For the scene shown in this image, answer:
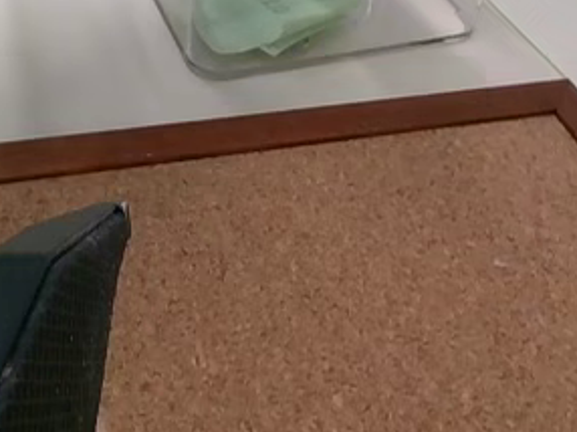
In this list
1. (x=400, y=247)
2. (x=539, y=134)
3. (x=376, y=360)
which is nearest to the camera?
(x=376, y=360)

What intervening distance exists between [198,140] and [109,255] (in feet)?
0.647

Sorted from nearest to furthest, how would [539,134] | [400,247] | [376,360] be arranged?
[376,360], [400,247], [539,134]

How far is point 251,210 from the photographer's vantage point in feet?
0.873

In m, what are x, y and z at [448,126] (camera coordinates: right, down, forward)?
(0.062, -0.035, 0.309)

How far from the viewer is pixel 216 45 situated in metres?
0.331

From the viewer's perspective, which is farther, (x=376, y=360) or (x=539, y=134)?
(x=539, y=134)

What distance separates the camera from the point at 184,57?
13.37 inches

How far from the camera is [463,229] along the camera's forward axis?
27.2 cm

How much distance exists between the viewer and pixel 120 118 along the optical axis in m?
0.308

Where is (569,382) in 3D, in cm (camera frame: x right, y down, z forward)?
(8.1, 4.8, 23.5)

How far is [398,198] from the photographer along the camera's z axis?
27.8 centimetres

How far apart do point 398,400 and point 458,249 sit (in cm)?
6.3

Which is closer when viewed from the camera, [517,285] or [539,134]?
[517,285]

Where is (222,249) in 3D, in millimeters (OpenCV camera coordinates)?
(-21, 10, 253)

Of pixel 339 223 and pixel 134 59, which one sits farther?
pixel 134 59

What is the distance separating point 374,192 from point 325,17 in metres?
0.117

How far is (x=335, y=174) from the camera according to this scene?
0.928 feet

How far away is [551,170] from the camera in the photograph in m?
0.300

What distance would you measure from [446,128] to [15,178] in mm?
161

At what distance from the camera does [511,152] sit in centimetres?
30.3

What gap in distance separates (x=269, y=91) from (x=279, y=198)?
74mm

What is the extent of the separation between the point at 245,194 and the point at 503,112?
11.6cm
